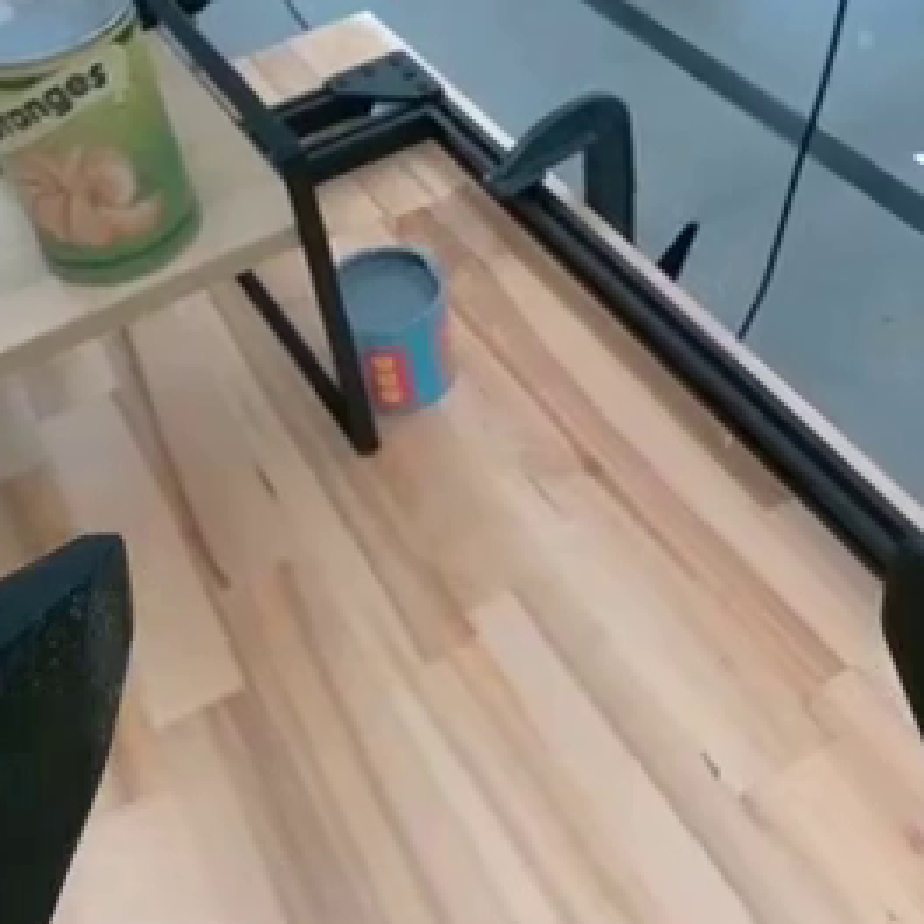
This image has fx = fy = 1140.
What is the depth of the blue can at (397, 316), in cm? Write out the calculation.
Real span ~ 8.3 cm
Endpoints: (383, 245), (415, 406)
Span in pixels = sqrt((415 - 383)**2 + (406 - 245)**2) = 164 px
Distance = focal length * real span / span in pixels = 1140 * 8.3 / 164 = 57.7 cm
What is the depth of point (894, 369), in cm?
171.8
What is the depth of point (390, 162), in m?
0.731
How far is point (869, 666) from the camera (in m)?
0.452
